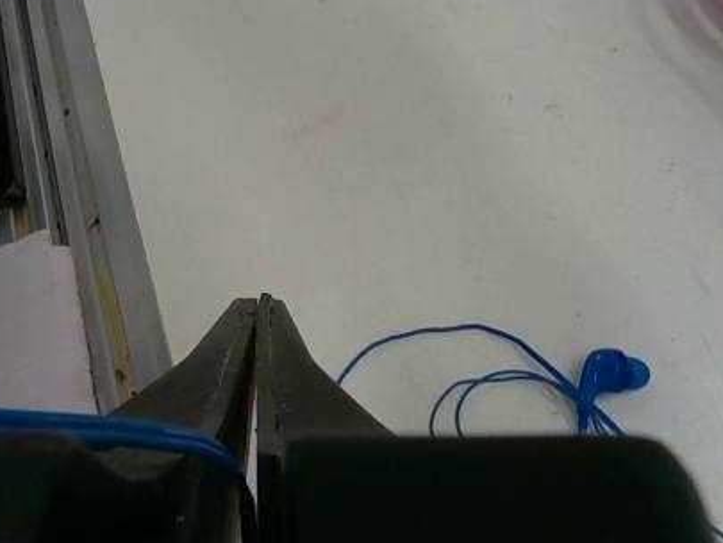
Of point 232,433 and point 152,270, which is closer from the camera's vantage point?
point 232,433

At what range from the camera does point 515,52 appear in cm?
35.1

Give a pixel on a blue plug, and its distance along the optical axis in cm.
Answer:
(613, 372), 26.5 cm

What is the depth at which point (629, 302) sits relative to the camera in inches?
11.27

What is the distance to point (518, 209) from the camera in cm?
31.1

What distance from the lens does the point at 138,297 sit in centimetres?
31.9

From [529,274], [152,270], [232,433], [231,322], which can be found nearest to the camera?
[232,433]

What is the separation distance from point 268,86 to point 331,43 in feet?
0.137

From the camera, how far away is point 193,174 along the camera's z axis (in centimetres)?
34.3

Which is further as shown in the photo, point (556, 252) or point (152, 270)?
point (152, 270)

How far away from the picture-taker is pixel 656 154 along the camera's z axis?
0.315m

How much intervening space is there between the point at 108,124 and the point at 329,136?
0.129 meters

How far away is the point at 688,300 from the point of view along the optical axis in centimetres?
28.4

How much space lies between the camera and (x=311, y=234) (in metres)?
0.319

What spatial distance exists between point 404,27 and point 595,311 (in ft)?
0.590

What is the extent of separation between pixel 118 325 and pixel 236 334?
0.215 metres

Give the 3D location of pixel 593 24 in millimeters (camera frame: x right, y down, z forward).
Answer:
(114, -122, 352)

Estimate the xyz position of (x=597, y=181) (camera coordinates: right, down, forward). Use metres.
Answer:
(0.101, -0.039, 0.313)
